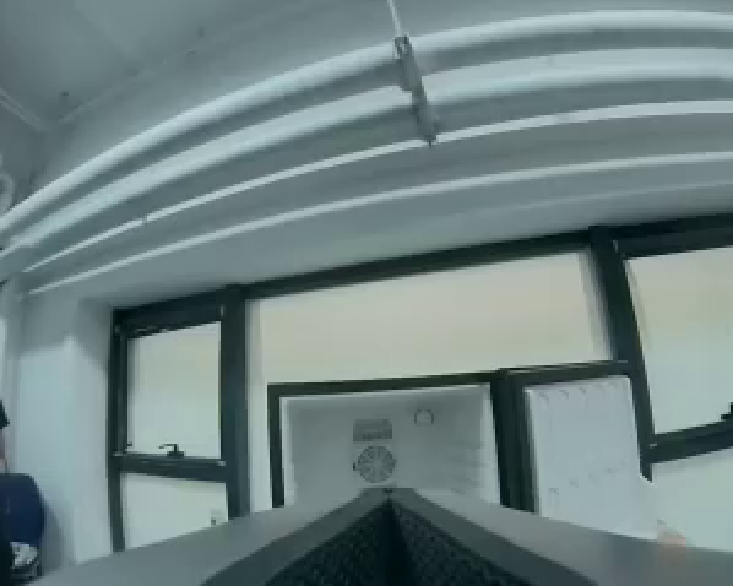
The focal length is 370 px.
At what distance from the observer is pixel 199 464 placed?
1.61 meters

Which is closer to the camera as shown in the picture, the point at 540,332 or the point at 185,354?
the point at 540,332

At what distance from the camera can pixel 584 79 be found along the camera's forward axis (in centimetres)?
89.8

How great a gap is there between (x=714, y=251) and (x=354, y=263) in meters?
1.57

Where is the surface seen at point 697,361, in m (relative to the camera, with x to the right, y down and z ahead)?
(1.298, 0.258, 1.141)

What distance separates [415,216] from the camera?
131.6 centimetres

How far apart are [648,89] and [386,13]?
1236 mm

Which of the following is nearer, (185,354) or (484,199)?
(484,199)

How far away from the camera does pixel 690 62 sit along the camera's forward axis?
31.34 inches

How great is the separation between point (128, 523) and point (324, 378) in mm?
1476

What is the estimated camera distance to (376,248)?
1494mm

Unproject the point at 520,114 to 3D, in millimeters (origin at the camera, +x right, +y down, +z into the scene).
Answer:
(463, -547, 1016)

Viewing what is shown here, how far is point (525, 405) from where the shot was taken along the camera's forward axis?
60.2 centimetres

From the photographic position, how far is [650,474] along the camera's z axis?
3.542 feet

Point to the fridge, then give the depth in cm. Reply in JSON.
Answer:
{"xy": [413, 445], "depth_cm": 79.9}

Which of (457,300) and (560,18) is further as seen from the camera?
(457,300)

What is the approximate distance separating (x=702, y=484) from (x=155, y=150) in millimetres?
2303

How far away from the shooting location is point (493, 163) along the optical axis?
1266 millimetres
